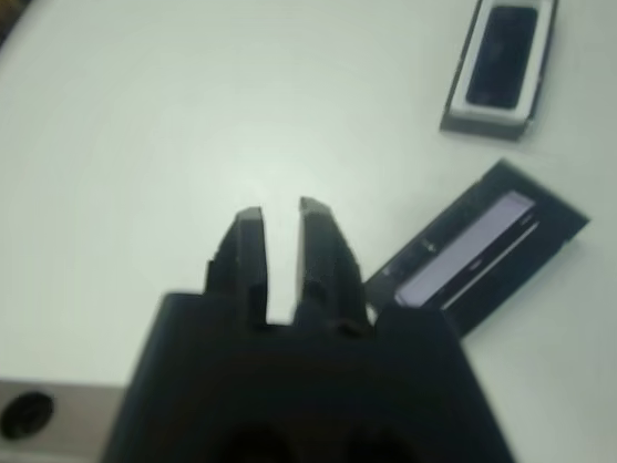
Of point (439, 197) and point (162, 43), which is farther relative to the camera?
point (162, 43)

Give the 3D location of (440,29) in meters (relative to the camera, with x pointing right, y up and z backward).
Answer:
(0.099, 0.153, -0.258)

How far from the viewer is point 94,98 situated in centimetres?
33.0

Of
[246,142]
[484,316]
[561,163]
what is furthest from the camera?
[246,142]

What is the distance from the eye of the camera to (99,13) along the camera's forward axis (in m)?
0.376

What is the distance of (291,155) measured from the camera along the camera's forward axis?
0.833ft

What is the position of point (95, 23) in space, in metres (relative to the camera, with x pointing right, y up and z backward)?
(-0.251, 0.246, -0.370)

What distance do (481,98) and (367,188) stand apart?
8.6cm

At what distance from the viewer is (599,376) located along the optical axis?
176 millimetres

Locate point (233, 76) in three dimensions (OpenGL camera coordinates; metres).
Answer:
(-0.068, 0.139, -0.293)

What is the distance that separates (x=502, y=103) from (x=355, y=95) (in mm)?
99

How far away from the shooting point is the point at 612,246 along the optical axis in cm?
19.1

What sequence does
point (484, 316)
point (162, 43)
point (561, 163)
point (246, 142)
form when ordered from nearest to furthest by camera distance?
point (484, 316) < point (561, 163) < point (246, 142) < point (162, 43)

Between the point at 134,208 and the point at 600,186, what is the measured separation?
1.078 ft

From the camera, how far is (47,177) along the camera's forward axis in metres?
0.311

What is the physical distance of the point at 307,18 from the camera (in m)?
0.294

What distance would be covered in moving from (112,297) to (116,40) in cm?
28.8

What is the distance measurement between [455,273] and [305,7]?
26.6cm

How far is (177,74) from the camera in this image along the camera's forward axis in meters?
0.310

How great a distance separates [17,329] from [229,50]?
0.317m

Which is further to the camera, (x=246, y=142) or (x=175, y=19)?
(x=175, y=19)

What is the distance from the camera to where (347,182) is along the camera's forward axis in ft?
0.778

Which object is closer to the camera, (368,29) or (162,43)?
(368,29)
